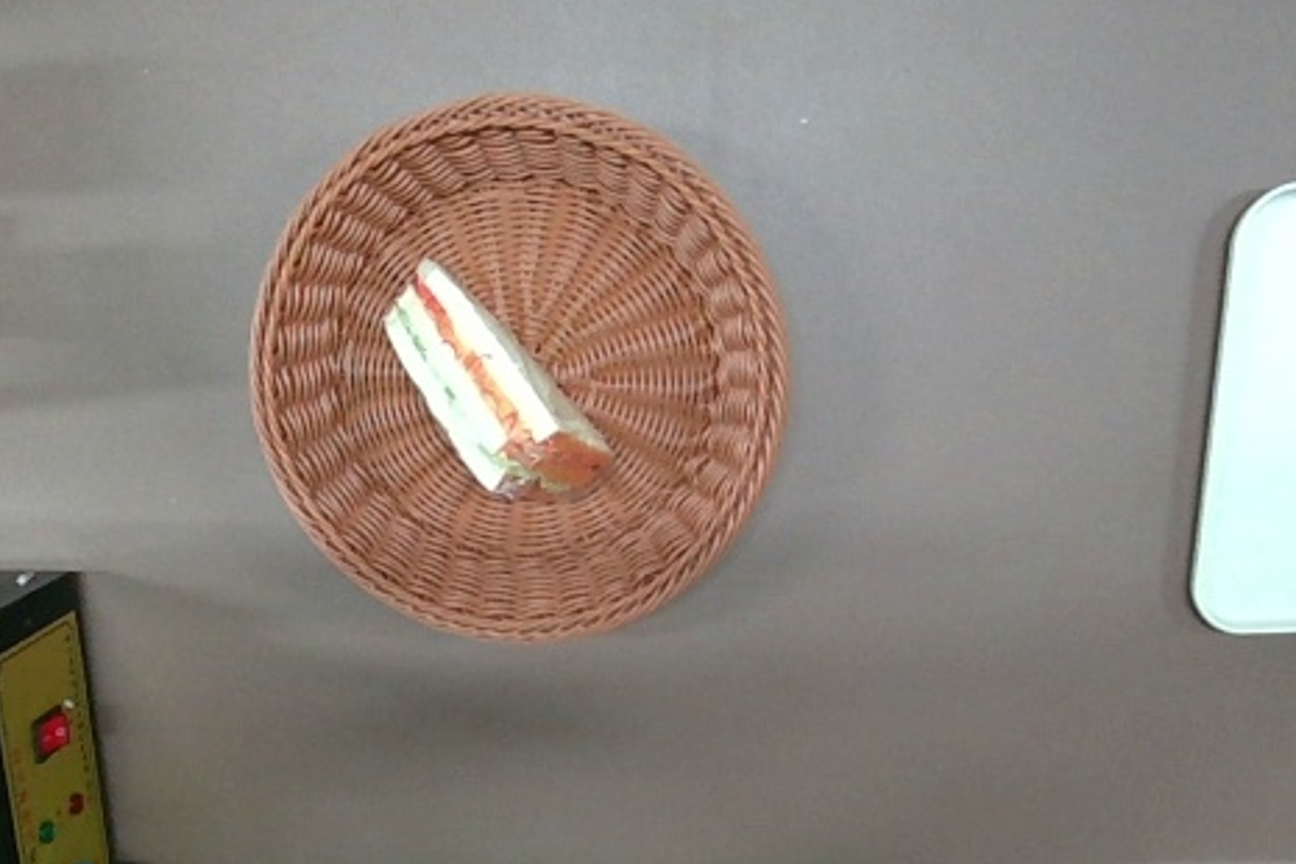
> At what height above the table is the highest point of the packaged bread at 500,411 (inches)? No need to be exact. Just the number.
5
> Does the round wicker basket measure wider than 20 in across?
No.
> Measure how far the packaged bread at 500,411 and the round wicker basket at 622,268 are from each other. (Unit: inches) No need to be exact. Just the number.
5
